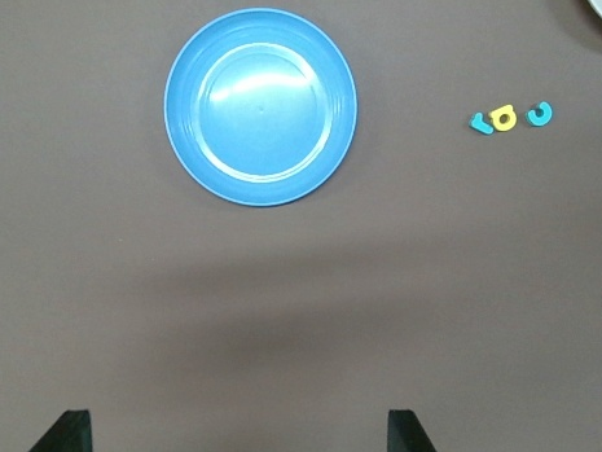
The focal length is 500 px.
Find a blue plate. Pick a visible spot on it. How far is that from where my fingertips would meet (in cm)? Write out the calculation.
Where the fingertips would meet: pixel (241, 420), depth ≈ 16.4 cm
Blue plate: pixel (259, 108), depth ≈ 53.2 cm
Forward = object depth - fingertip depth = 53.2 - 16.4 = 36.8 cm
Right of the fingertips ≈ -0.4 cm
Down from the fingertips ≈ -19.2 cm
Straight-line distance = sqrt(forward^2 + right^2 + down^2) = sqrt(36.8^2 + (-0.4)^2 + (-19.2)^2) = 41.5 cm
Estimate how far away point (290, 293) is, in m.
0.572
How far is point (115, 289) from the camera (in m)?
0.572
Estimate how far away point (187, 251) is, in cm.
56.4
